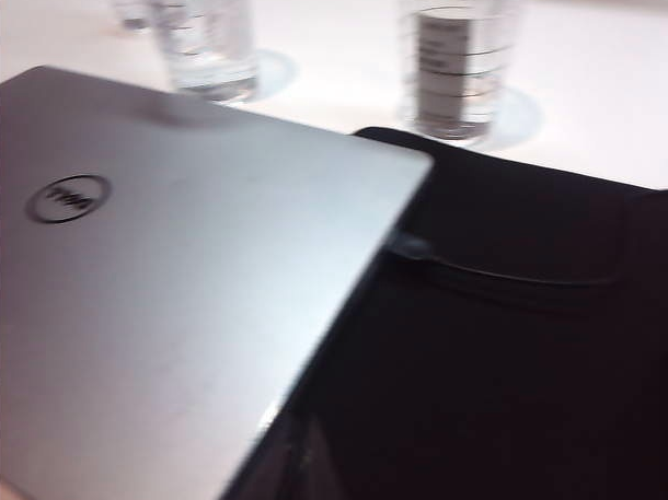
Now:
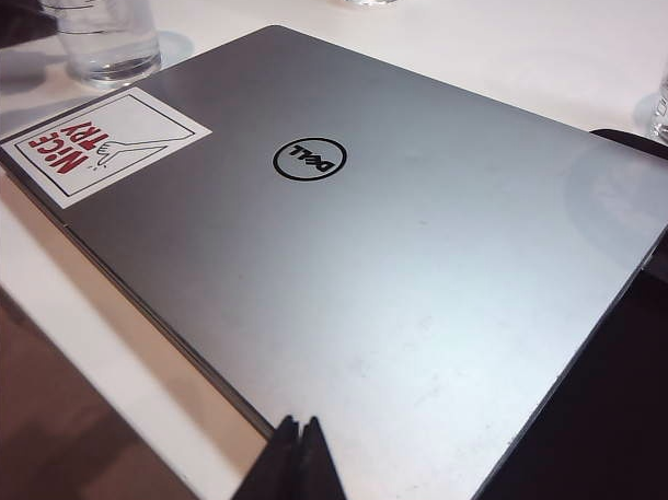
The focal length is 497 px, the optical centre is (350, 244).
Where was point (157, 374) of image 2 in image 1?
out of view
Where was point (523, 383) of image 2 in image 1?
[268, 376]
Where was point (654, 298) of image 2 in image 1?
[399, 271]
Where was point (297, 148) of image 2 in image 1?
[55, 190]
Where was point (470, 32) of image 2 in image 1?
[253, 50]
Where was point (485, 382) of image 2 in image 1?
[232, 384]
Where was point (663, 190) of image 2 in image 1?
[401, 175]
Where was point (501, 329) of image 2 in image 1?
[251, 331]
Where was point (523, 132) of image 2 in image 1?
[285, 141]
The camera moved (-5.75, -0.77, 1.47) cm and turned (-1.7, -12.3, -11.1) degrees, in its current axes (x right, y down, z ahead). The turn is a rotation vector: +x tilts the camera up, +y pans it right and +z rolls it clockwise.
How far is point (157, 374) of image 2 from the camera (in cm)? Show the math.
In image 1: out of view, so can't triangulate
Estimated depth ≈ 20.1 cm
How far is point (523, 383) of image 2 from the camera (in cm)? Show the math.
In image 1: (268, 376)
Lens distortion: small
Corrected for the turn = (268, 376) rotated by (1.7, 12.3, 11.1) degrees = (353, 351)
Shift in x = 353 - 523 = -170 px
Pixels from centre = 353 - 350 = 3 px
Depth = (focal length × move right - pixels from centre × move ahead) / shift = (497 × (-5.75) - 3 × 1.47) / (-170) = (-2857.75 - 4.41) / (-170) = -2862.16 / (-170) = 16.8 cm
